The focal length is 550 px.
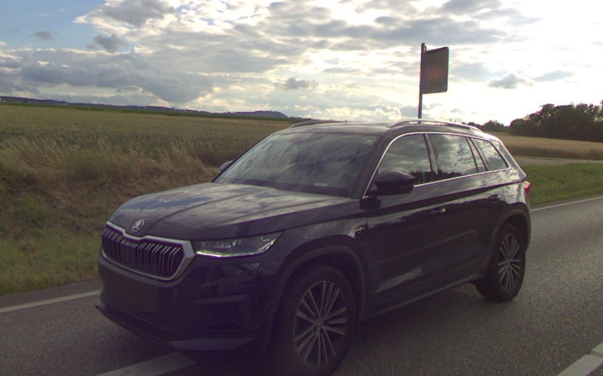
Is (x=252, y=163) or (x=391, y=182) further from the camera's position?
(x=252, y=163)

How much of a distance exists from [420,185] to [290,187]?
1016 millimetres

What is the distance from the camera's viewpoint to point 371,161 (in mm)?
4176

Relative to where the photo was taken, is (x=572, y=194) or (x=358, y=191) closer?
(x=358, y=191)

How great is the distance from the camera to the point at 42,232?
845 centimetres

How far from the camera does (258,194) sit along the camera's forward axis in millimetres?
3875

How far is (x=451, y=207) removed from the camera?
15.4 feet

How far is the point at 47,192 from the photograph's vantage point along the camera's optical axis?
9.56 metres

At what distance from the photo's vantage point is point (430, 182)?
4572 mm

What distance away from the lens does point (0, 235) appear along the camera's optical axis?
8.17 meters

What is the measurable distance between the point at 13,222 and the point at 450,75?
9.66 metres

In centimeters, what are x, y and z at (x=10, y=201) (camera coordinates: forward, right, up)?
(895, -496, -23)

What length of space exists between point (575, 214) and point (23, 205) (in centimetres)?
1080

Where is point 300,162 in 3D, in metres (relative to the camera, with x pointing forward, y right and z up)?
(5.61, -0.02, 0.25)

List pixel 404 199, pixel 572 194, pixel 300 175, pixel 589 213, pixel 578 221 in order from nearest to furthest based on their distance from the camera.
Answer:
pixel 404 199
pixel 300 175
pixel 578 221
pixel 589 213
pixel 572 194

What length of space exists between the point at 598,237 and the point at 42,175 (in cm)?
943

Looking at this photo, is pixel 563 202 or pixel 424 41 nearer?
pixel 424 41

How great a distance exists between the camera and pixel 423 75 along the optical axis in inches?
532

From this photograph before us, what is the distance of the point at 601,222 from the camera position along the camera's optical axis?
1114 cm

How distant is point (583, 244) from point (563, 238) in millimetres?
503

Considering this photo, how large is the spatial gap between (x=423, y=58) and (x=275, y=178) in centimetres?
993

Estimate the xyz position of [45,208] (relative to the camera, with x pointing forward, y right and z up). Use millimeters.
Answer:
(9129, -4409, -359)

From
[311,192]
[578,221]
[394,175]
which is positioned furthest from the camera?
[578,221]
